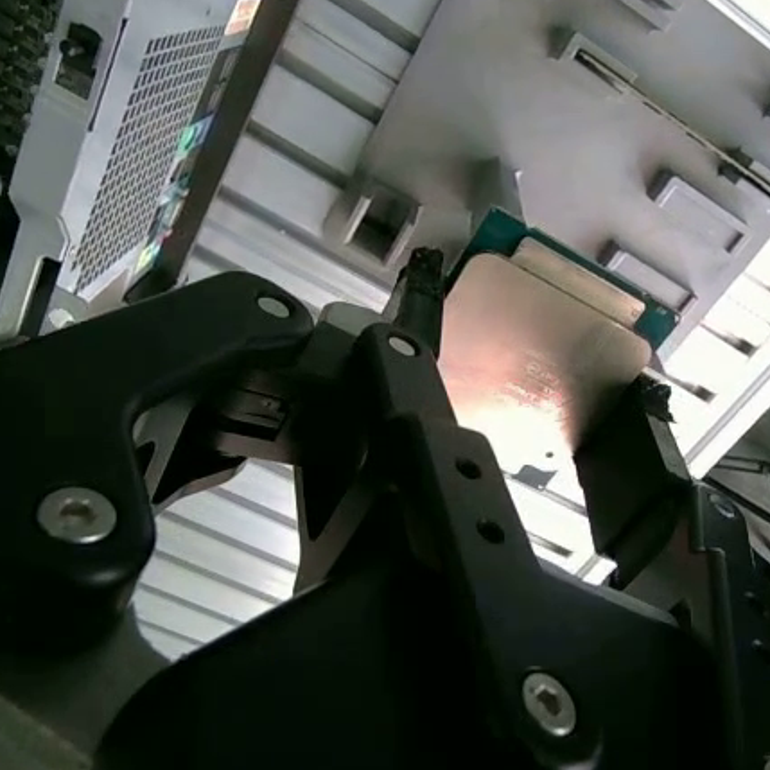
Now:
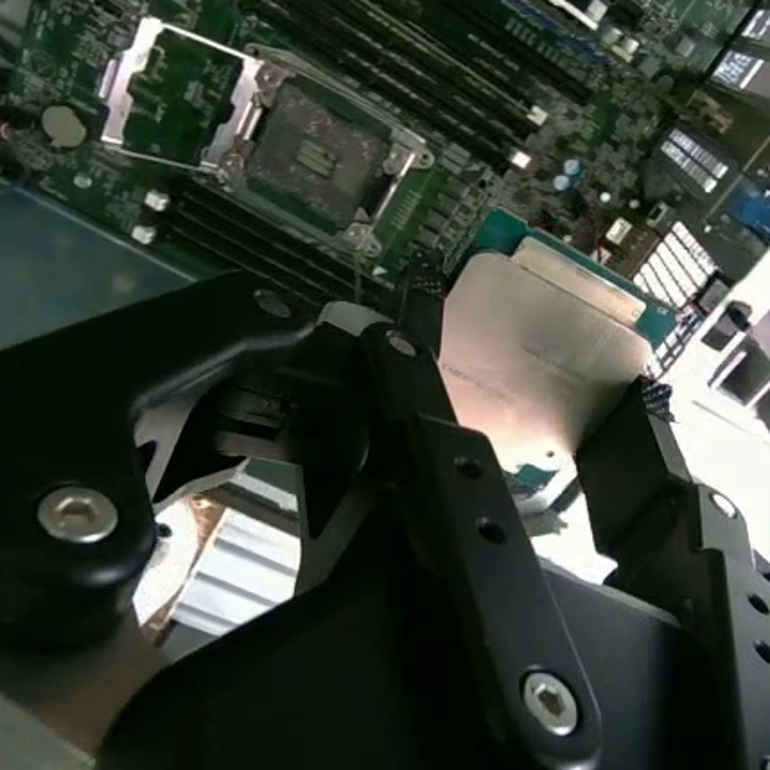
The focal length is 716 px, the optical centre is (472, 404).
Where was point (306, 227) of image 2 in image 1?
out of view
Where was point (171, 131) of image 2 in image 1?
out of view
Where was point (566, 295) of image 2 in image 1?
moved
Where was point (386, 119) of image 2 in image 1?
out of view
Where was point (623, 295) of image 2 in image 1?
moved
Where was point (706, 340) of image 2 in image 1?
[60, 80]
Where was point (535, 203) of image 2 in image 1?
hidden
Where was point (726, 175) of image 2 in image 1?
out of view
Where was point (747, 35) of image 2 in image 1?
out of view
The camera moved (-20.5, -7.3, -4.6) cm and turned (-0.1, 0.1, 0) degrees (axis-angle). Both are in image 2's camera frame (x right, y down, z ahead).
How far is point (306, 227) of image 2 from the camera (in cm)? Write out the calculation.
Same point in image 1: out of view, so can't triangulate
Depth by eye ≈ 37.9 cm
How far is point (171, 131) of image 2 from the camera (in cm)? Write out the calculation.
Same point in image 1: out of view, so can't triangulate
Depth by eye ≈ 35.4 cm
